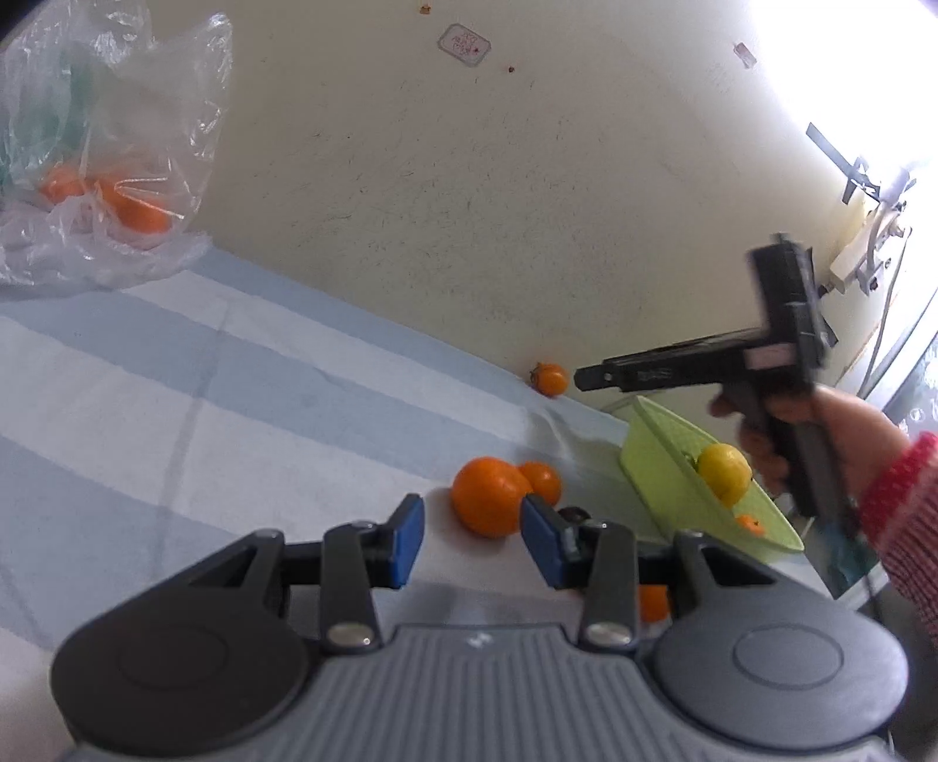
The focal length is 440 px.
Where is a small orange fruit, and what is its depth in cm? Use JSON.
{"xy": [486, 493], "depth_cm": 18.6}
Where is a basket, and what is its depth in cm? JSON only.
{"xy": [679, 498], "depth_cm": 28.8}
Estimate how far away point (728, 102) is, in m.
0.281
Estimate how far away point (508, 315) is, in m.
0.383
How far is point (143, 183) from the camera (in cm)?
18.7
